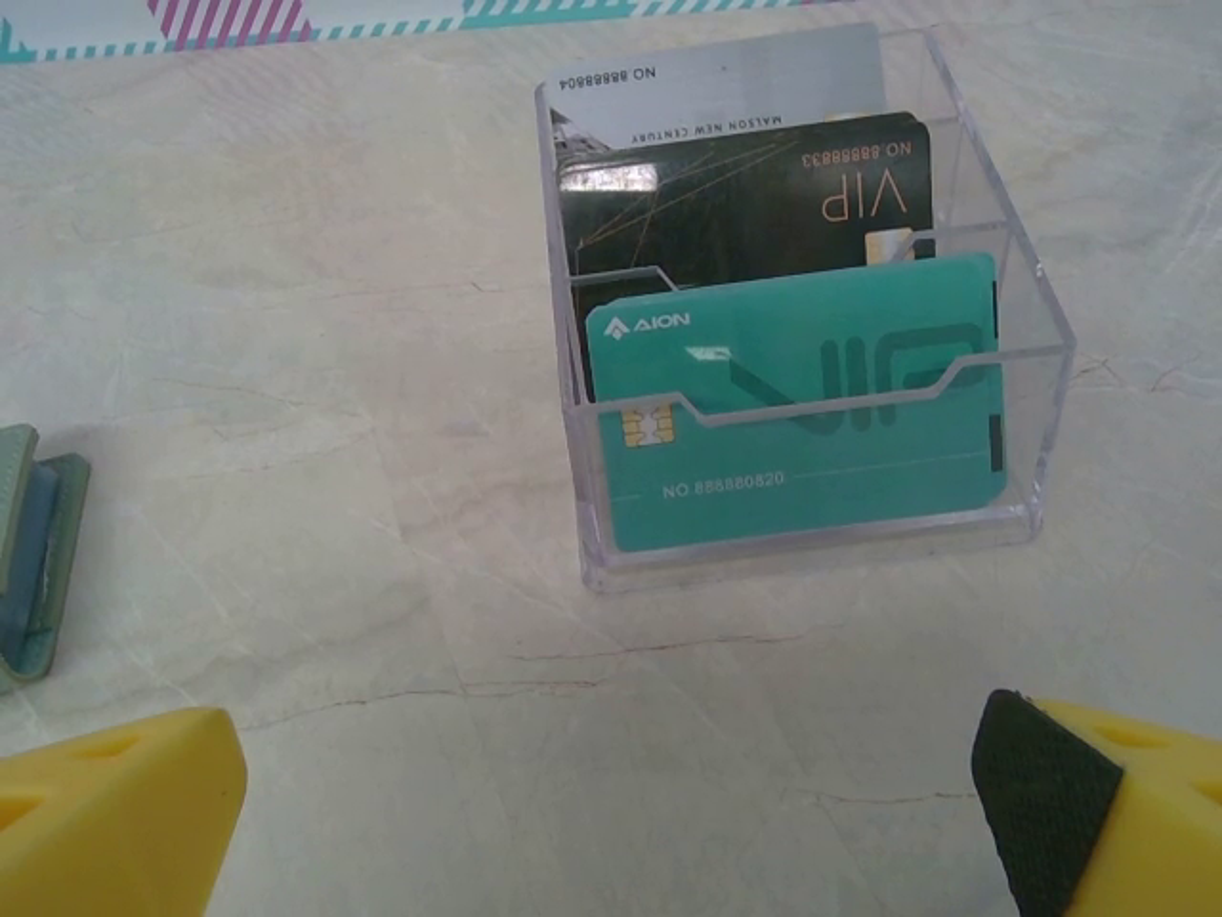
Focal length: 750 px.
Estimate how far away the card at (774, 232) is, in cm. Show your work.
Actual span ≈ 8.4 cm
Edge pixels: (570, 263), (930, 209)
Apparent span = √((930 − 570)² + (263 − 209)²) = 364 px
Distance = focal length × actual span / apparent span = 750 × 8.4 / 364 = 17.3 cm
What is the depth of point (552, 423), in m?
0.21
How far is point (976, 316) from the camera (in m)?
0.16
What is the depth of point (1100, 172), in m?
0.25
